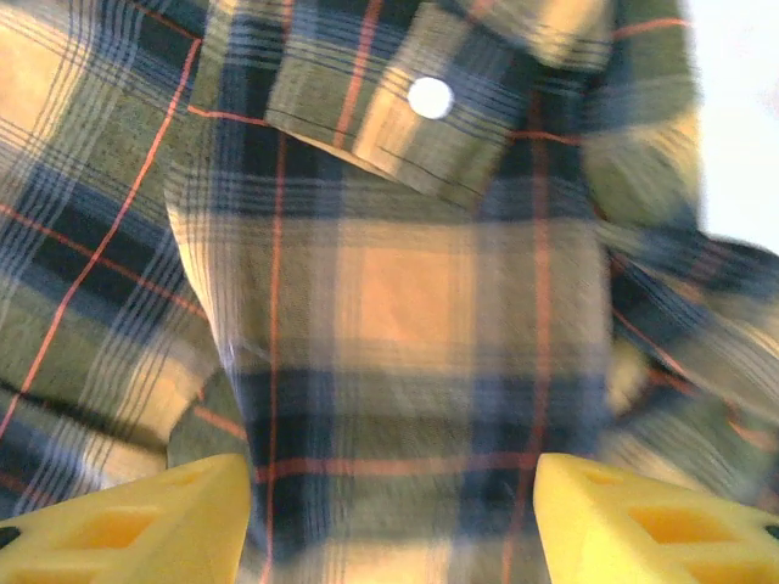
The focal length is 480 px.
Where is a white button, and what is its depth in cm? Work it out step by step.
Location: (431, 97)
Endpoints: (408, 98), (453, 98)
Span in pixels = 453 - 408 = 45 px
True span ≈ 1.5 cm
Depth = focal length * true span / span in pixels = 480 * 1.5 / 45 = 16.0 cm
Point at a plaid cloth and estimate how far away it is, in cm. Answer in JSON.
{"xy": [263, 262], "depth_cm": 18.0}
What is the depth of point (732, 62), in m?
0.203
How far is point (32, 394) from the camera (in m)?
0.205
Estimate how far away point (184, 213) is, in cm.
17.6
